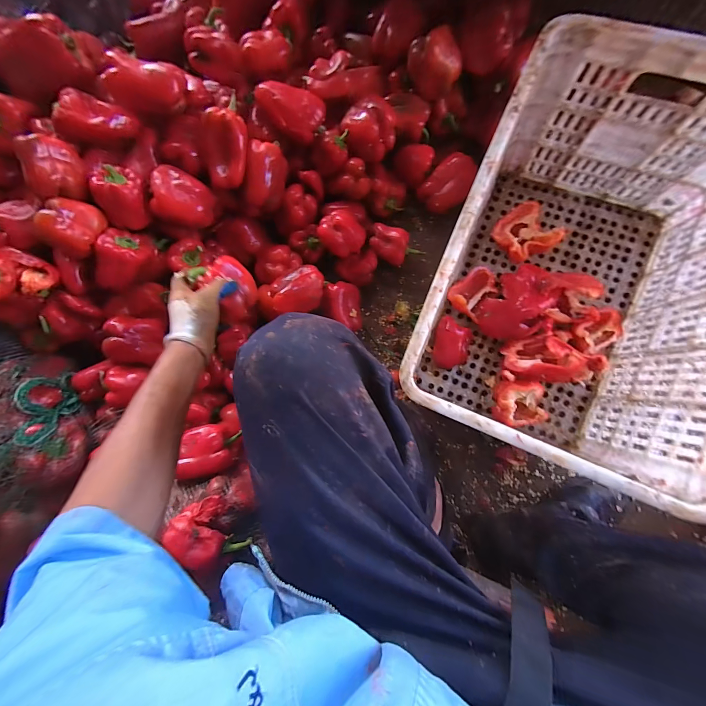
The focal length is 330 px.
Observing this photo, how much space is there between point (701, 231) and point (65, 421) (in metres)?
1.073

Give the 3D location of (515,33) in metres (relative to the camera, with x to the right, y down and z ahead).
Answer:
(0.279, -0.550, 0.567)

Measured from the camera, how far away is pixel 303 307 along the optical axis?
2.005 feet

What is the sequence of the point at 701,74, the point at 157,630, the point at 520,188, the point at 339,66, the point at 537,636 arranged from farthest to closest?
1. the point at 520,188
2. the point at 339,66
3. the point at 701,74
4. the point at 537,636
5. the point at 157,630

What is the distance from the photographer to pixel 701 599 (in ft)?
1.083

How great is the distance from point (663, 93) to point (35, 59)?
3.525 feet

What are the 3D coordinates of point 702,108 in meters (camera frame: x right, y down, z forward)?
(0.447, -0.312, 0.421)

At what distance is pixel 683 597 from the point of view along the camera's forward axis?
1.127 ft

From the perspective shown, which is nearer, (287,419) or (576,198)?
(287,419)

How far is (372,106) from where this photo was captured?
0.587 m

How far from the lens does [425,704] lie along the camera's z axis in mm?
209

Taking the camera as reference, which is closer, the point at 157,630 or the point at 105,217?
the point at 157,630

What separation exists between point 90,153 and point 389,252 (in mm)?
575

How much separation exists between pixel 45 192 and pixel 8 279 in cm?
16.7

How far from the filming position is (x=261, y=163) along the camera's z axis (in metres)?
0.578

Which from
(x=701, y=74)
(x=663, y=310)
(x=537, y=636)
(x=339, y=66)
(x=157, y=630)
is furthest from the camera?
(x=339, y=66)

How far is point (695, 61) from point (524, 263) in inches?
11.76

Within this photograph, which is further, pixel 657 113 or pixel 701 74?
pixel 657 113

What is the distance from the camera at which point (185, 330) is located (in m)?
0.421

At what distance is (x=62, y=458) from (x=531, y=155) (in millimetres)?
962

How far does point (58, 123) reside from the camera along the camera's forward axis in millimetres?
550

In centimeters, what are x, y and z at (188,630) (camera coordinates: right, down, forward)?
(-10.9, 18.3, 21.8)

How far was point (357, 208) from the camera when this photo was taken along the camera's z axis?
648mm
